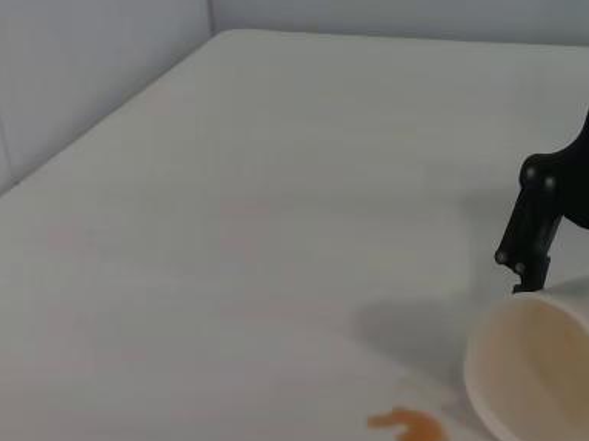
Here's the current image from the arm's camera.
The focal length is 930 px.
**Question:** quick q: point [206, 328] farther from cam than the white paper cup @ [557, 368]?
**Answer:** Yes

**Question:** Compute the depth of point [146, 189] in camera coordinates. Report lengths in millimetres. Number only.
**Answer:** 650

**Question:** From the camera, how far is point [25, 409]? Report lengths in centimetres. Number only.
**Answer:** 44.0

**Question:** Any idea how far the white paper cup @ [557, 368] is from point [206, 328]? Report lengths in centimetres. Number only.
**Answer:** 18.6

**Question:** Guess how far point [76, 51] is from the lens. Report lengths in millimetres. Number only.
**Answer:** 734

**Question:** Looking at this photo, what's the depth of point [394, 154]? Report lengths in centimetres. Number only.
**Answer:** 69.0

